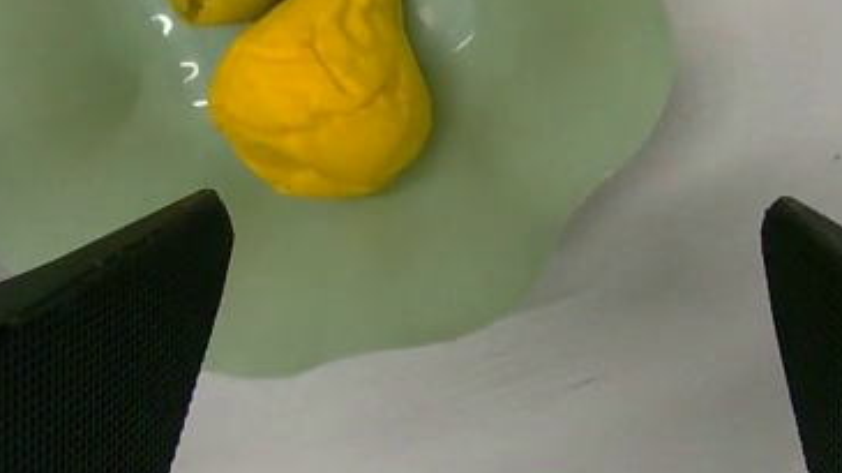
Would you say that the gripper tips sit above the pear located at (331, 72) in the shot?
no

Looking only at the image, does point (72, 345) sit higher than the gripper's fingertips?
no

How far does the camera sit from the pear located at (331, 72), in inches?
roughly 9.7 inches

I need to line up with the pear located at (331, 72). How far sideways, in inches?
left 1.9 inches

